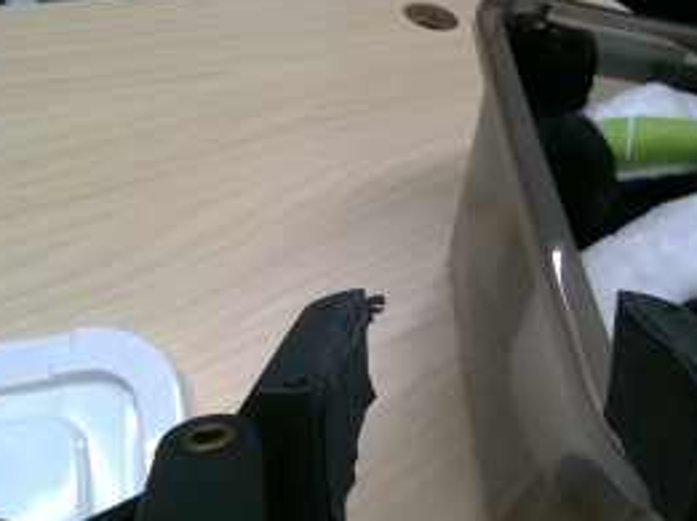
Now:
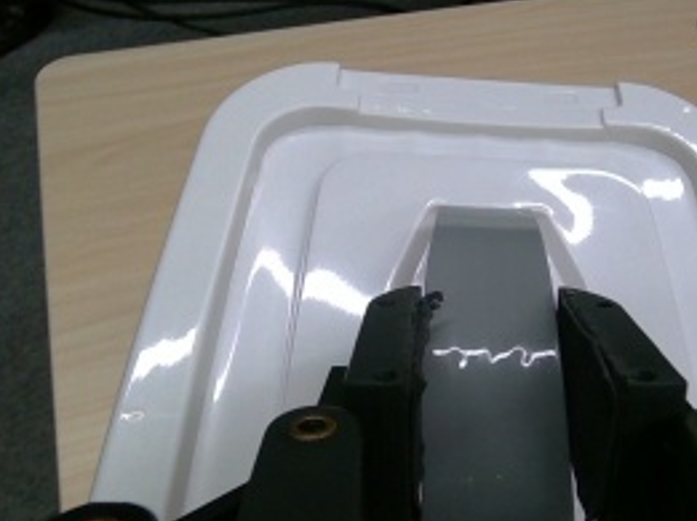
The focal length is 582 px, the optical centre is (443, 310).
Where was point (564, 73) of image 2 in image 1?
[256, 59]
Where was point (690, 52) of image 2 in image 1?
[397, 35]
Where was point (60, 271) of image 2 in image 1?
out of view
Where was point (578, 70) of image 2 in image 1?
[272, 56]
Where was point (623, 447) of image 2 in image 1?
on the gripper
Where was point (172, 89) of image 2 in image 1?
out of view
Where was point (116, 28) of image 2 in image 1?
out of view
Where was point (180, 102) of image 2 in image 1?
out of view
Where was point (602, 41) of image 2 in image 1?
[300, 27]
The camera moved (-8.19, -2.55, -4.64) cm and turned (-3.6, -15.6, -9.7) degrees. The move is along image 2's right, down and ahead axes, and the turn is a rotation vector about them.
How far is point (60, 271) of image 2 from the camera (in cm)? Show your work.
Same point in image 1: out of view, so can't triangulate
Depth ≈ 31.4 cm
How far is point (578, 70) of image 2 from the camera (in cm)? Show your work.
Same point in image 1: (272, 56)
Lens distortion: small
Without the rotation = (272, 56) rotated by (3.6, 15.6, 9.7) degrees = (479, 8)
Shift in x = 479 - 578 = -99 px
Pixels from centre = 479 - 443 = 36 px
Depth = (focal length × move right - pixels from centre × move ahead) / shift = (582 × (-8.19) - 36 × (-4.64)) / (-99) = (-4766.58 - (-167.04)) / (-99) = -4599.54 / (-99) = 46.5 cm
